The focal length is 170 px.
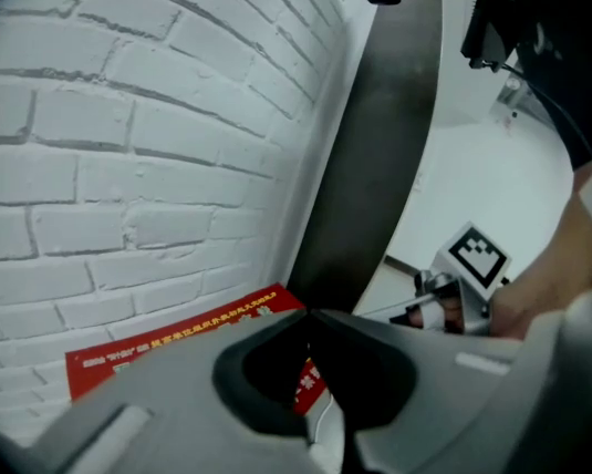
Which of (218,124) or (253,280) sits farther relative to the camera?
(253,280)

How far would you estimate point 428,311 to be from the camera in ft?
0.36

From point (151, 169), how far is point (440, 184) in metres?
3.11

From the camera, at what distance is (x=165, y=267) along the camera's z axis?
0.20 meters

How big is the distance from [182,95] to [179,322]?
344 mm

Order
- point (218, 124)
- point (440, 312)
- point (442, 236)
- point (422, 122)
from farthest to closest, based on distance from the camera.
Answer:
point (442, 236)
point (422, 122)
point (218, 124)
point (440, 312)

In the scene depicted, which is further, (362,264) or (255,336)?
(362,264)

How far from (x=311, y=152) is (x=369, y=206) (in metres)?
0.17

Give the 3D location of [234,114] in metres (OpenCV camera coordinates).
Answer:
(-0.089, -0.174, 0.196)

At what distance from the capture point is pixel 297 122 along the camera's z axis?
0.942 ft

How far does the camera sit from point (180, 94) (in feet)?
0.43

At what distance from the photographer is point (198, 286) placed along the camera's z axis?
25.9cm

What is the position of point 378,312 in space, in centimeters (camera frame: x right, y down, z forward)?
(7.2, 6.7, 13.2)

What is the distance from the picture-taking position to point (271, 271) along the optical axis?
0.41 metres

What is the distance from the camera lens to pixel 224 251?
28.0 centimetres

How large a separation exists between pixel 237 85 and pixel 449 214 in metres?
3.02

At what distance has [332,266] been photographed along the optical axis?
37.8cm

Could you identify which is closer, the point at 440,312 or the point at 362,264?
the point at 440,312

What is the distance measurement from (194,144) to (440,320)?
0.32 m

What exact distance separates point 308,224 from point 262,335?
1.139 ft

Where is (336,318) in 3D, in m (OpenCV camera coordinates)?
(0.023, 0.046, 0.088)

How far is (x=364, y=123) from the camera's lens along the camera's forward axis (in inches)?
12.20

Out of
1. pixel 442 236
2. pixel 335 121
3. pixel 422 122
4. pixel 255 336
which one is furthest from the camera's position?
pixel 442 236
